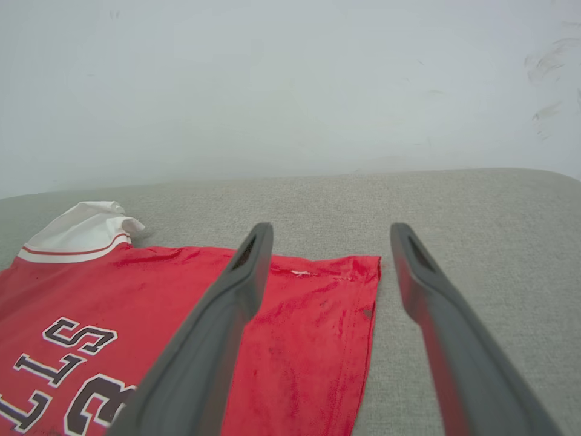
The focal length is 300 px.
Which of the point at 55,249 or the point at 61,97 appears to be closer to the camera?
the point at 55,249

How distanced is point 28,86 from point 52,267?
513mm

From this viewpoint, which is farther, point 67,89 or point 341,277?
point 67,89

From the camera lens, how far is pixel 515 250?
26.7 centimetres

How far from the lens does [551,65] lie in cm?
42.5

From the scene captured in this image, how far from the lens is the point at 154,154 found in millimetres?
692

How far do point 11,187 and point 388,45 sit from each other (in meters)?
1.02

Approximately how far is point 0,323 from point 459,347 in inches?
16.57

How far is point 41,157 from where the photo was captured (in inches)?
30.34

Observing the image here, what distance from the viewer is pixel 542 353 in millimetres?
192

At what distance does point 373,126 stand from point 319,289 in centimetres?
40.0

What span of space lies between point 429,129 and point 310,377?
1.638 ft

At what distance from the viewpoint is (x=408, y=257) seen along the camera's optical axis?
8.3cm

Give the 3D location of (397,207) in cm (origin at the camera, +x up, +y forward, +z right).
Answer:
(1.3, 35.1, 13.2)

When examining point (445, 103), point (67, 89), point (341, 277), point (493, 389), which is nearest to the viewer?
point (493, 389)

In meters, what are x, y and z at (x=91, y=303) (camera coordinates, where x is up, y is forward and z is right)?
(-0.084, 0.311, -0.195)

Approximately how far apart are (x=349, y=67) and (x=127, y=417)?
55.1 cm

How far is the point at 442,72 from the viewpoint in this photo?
0.47 metres

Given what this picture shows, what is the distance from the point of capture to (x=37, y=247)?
38.3 centimetres

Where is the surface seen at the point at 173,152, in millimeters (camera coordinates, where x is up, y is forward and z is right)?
(145, 677, -254)

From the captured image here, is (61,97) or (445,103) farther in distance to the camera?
(61,97)

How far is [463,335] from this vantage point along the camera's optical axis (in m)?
0.06

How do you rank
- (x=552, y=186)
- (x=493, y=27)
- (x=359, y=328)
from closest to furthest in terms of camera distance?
(x=359, y=328), (x=552, y=186), (x=493, y=27)
